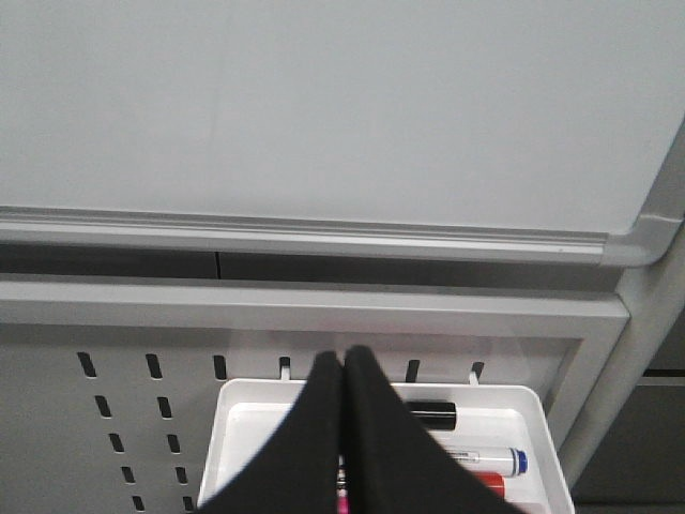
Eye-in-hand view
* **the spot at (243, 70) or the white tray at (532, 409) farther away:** the white tray at (532, 409)
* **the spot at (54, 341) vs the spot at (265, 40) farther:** the spot at (54, 341)
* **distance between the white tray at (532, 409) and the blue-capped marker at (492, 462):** 43 mm
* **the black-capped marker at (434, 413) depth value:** 318 mm
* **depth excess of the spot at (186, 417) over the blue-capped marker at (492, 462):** 54 mm
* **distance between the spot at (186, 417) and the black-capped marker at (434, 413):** 163 mm
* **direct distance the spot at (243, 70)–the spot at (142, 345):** 182 mm
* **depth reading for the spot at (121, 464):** 384 mm
